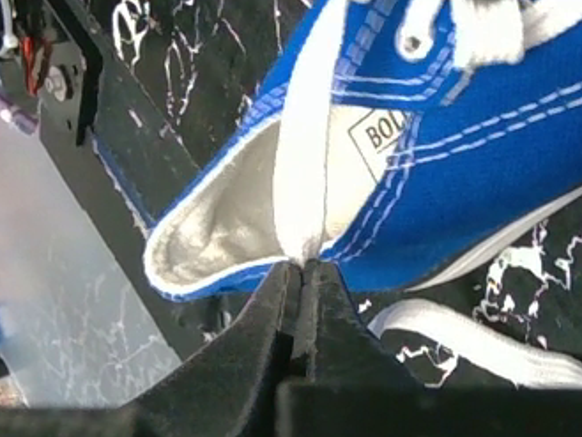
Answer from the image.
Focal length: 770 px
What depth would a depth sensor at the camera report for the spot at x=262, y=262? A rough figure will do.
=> About 7 inches
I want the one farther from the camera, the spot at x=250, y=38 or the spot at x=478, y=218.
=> The spot at x=250, y=38
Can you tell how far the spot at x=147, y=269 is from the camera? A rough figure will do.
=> About 8 inches
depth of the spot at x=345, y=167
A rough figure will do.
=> About 6 inches
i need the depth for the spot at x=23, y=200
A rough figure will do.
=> About 22 inches
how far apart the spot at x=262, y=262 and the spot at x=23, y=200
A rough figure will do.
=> About 17 inches
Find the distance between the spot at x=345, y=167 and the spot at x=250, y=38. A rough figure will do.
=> About 6 inches
